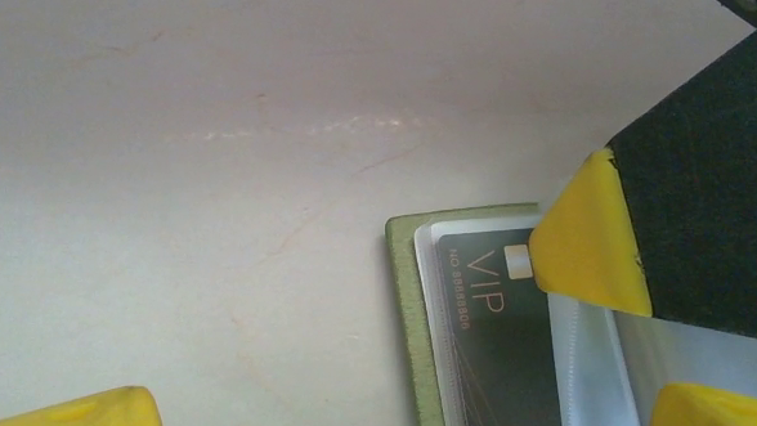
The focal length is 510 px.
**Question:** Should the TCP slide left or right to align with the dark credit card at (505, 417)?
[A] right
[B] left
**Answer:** A

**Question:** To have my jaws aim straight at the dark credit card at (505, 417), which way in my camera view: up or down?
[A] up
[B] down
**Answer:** B

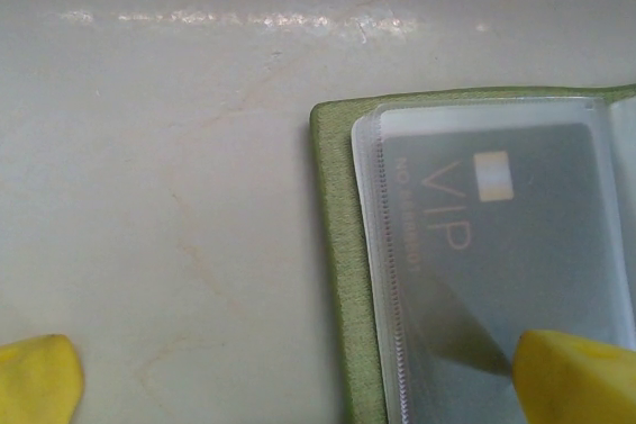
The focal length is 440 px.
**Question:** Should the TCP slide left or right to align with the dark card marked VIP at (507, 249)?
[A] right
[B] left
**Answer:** A

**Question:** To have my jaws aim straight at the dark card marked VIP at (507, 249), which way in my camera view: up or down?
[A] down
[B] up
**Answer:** B

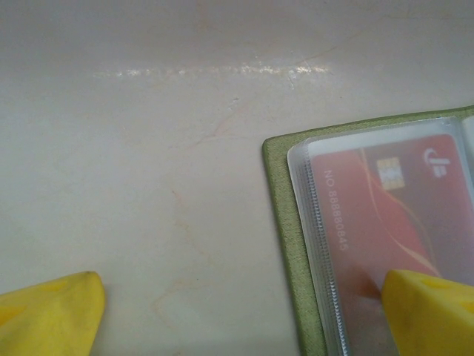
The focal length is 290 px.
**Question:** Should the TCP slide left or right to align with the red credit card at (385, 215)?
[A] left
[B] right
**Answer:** B

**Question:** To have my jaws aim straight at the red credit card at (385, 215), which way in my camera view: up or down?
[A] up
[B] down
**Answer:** A

